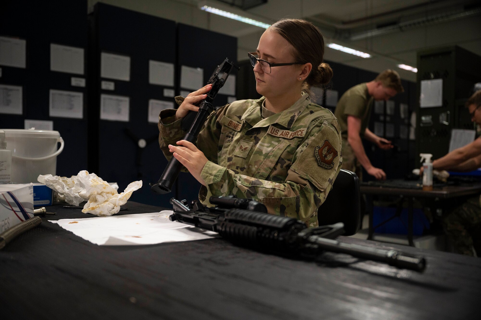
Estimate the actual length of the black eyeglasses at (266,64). Approximately 0.6 ft
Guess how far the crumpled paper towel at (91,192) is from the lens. Approximately 5.2 ft
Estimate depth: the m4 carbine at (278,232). Approximately 3.6 ft
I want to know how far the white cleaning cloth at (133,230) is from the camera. Approximately 4.2 ft
